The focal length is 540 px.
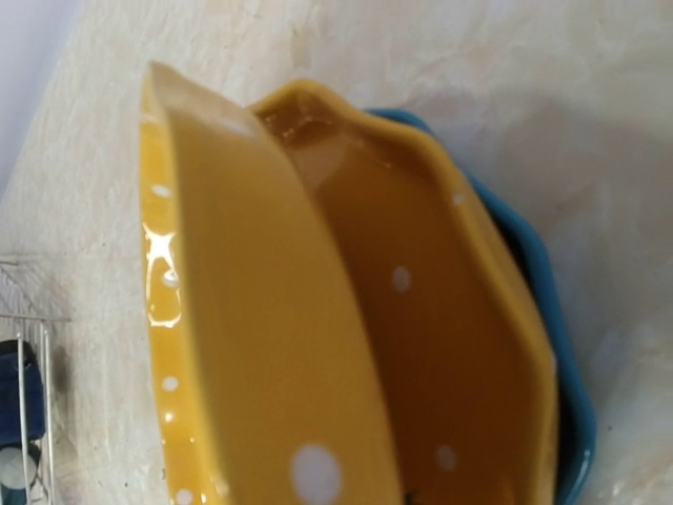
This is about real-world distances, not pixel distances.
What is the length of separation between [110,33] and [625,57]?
0.375 meters

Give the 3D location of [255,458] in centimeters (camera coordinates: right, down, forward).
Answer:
(-1.2, 3.2, 8.0)

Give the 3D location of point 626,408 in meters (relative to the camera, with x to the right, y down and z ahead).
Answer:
(0.078, 0.041, 0.129)

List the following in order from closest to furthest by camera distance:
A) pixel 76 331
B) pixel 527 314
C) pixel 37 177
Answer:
pixel 527 314
pixel 76 331
pixel 37 177

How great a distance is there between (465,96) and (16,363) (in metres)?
0.424

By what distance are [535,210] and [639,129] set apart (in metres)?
0.037

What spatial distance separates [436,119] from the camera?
0.172m

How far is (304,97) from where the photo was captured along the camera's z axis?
0.146m

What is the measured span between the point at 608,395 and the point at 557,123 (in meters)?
0.076

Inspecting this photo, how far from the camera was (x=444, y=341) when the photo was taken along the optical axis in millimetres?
120

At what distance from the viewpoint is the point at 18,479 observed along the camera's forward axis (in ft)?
1.358

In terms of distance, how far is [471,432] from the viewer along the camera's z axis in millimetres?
116

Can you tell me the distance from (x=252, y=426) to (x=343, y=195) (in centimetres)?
7.6

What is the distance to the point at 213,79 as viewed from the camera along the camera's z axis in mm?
269

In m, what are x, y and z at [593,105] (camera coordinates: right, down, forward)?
(0.071, -0.040, 0.134)

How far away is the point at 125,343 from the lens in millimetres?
364

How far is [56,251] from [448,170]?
0.476 metres

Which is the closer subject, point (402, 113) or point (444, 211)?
point (444, 211)

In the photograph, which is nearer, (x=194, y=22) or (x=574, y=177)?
(x=574, y=177)

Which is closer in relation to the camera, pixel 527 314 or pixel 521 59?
pixel 527 314

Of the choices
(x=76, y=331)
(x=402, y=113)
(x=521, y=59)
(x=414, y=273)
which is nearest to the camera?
(x=414, y=273)

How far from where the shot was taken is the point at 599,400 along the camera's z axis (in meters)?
0.134

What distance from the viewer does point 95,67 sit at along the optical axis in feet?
1.326
